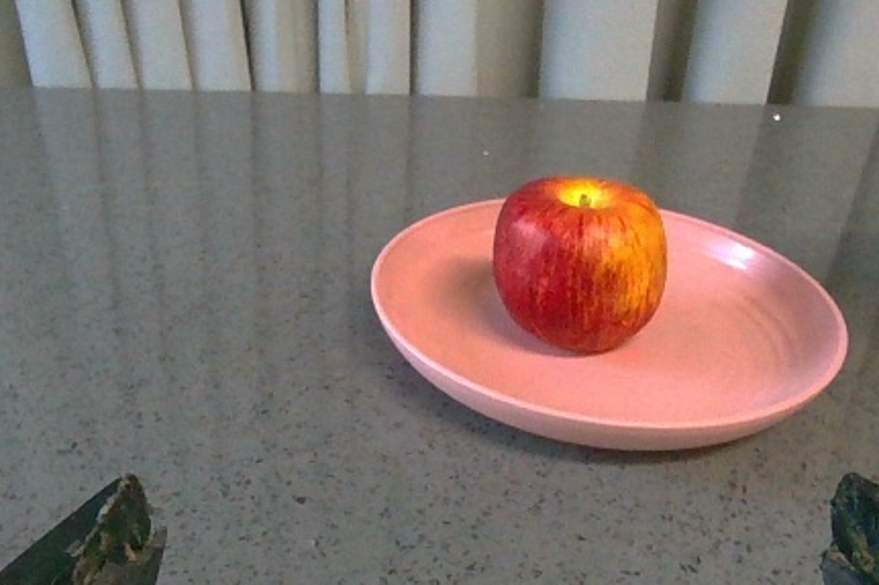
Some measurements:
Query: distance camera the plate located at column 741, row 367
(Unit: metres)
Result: 0.332 metres.
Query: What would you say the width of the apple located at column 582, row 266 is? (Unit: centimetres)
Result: 6.8 centimetres.
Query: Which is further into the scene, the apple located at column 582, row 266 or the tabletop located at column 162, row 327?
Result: The tabletop.
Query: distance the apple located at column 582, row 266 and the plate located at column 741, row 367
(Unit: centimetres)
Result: 8.4 centimetres.
